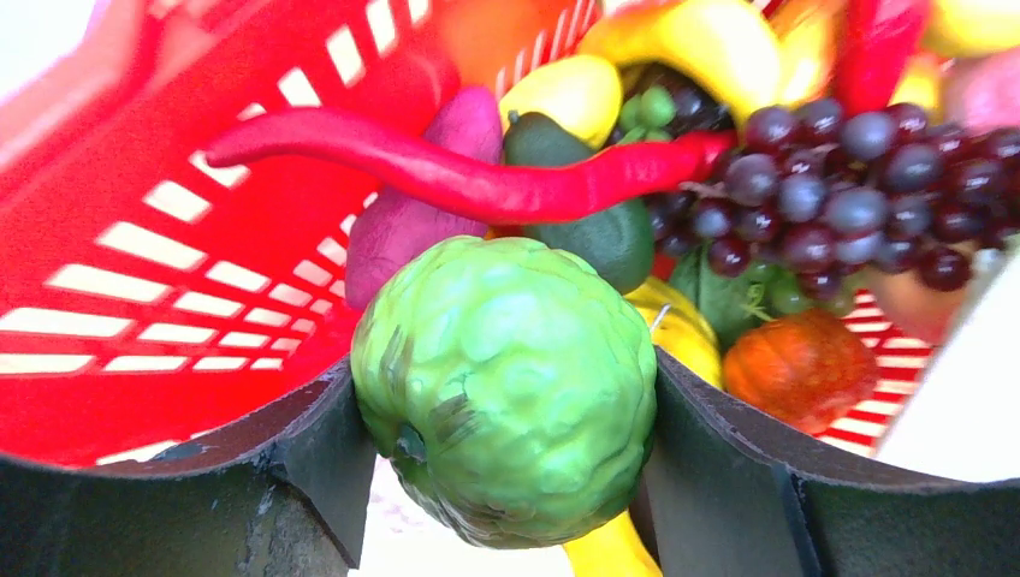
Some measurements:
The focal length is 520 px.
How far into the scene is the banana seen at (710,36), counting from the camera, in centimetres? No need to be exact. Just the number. 23
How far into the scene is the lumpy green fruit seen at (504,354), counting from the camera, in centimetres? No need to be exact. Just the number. 9
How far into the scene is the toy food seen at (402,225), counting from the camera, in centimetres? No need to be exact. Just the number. 23
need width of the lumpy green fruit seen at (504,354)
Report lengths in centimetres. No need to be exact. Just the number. 6
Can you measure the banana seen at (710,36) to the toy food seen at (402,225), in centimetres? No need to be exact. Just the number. 16
